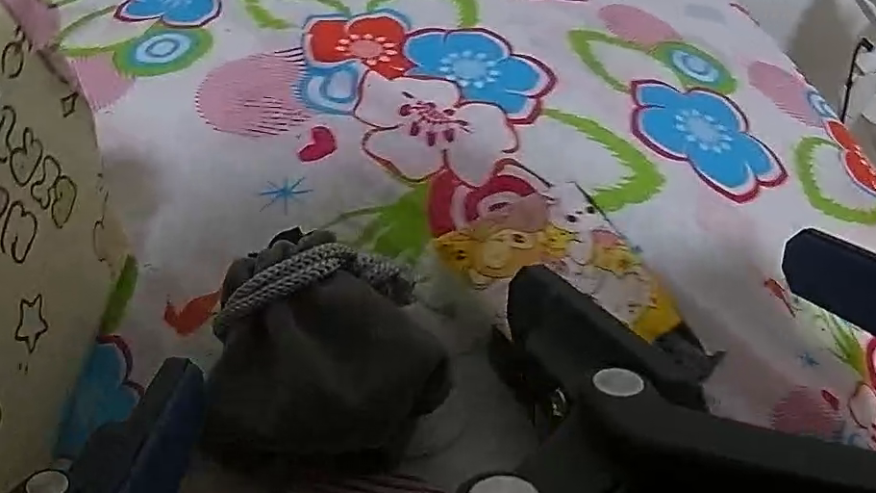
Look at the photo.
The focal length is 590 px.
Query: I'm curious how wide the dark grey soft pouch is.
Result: 5.0 cm.
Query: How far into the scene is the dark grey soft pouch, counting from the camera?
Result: 12.1 cm.
